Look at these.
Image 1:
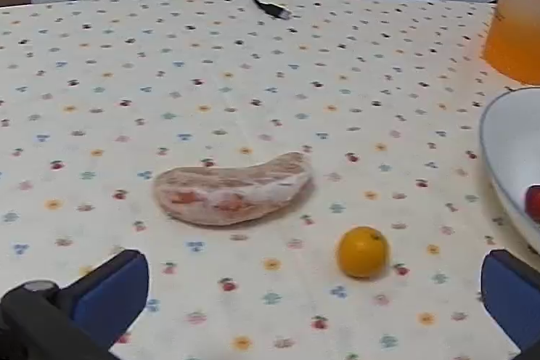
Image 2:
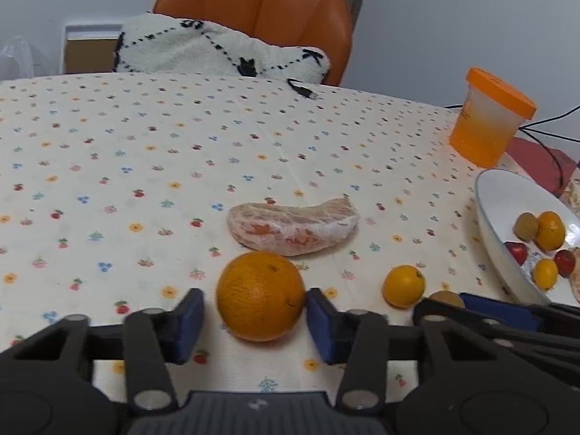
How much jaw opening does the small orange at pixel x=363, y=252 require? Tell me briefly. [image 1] Just about 2.6 centimeters.
